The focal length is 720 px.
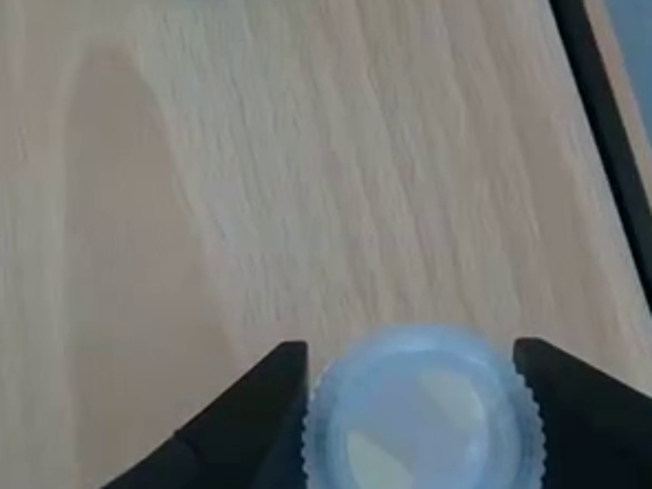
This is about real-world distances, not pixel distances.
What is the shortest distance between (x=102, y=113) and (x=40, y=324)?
0.155 ft

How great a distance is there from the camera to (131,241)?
0.509 feet

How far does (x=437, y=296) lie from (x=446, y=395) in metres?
0.070

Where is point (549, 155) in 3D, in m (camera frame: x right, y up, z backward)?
(0.051, 0.020, -0.162)

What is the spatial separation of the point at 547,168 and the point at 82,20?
10.9 centimetres

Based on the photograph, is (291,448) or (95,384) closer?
(291,448)

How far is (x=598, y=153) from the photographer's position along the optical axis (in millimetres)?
170

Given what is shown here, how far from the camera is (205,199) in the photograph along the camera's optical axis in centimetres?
15.7

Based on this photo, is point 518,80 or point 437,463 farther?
point 518,80

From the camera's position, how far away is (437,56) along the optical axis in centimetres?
16.3

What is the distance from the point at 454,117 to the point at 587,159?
0.105 feet

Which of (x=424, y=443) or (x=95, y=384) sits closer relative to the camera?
(x=424, y=443)

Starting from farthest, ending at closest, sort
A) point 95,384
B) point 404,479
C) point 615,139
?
point 615,139 → point 95,384 → point 404,479

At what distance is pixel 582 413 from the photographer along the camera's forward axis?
0.080 meters

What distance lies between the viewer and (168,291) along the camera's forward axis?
15.4 centimetres

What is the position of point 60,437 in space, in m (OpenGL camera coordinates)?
(-0.055, -0.040, -0.150)

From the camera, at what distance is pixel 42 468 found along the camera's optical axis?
149 mm

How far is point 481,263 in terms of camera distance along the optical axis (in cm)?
15.8

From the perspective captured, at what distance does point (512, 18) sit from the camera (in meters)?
0.165

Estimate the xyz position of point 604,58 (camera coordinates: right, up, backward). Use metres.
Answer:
(0.069, 0.046, -0.176)

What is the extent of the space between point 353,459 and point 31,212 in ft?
0.331

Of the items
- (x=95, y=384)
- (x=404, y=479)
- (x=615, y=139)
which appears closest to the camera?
(x=404, y=479)

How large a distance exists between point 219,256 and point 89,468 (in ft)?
0.170
